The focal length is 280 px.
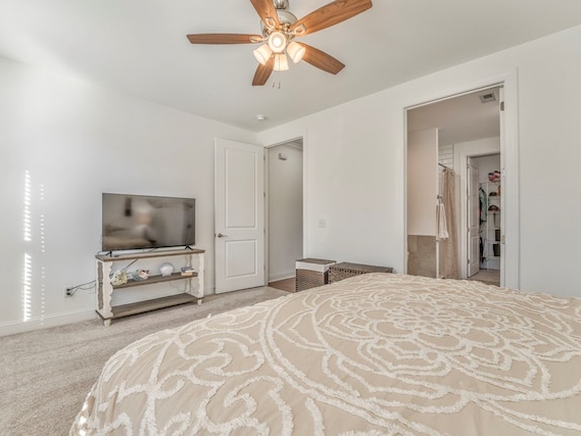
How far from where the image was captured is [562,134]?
2249 mm

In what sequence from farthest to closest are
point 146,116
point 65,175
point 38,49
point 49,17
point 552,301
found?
point 146,116
point 65,175
point 38,49
point 49,17
point 552,301

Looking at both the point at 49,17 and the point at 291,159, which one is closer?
the point at 49,17

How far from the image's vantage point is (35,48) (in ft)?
7.91

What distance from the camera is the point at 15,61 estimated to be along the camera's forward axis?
2.64 meters

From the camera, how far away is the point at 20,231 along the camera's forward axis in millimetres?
2655

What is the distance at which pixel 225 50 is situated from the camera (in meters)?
2.41

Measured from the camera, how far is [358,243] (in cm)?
343

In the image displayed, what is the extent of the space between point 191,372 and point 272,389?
0.23 m

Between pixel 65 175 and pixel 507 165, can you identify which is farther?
pixel 65 175

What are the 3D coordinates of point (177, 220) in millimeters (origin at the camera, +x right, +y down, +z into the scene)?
(-1466, 28, 3545)

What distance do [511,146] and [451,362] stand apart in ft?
8.07

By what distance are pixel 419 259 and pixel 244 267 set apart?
108 inches

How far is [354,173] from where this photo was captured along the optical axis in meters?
3.48

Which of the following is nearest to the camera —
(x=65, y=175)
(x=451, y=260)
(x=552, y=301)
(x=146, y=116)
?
(x=552, y=301)

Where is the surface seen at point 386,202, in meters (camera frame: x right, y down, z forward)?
(1.09, -0.17, 3.20)

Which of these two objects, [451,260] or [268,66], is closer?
[268,66]

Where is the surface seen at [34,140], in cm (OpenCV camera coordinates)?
(-260, -78, 274)

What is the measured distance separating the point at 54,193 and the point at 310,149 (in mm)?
3052

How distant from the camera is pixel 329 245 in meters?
3.72

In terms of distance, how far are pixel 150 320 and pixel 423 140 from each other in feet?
14.9

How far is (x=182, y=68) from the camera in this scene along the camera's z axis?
272 centimetres

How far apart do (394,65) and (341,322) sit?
2635 mm
